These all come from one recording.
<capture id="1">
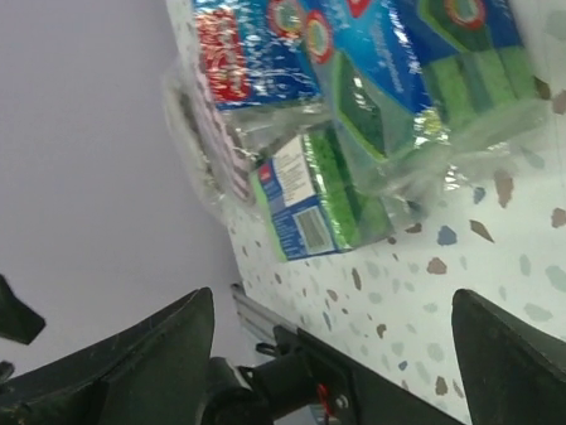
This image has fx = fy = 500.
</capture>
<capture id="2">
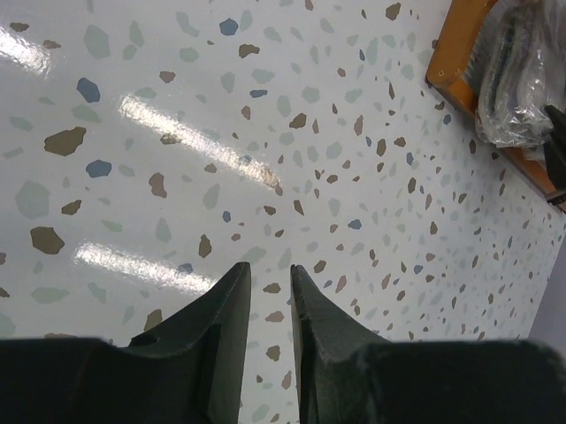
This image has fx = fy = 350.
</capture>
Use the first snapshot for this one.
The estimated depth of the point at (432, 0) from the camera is 193 mm.
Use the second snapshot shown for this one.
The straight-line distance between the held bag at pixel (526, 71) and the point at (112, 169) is 411 mm.
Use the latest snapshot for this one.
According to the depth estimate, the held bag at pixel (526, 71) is 360 mm from the camera.
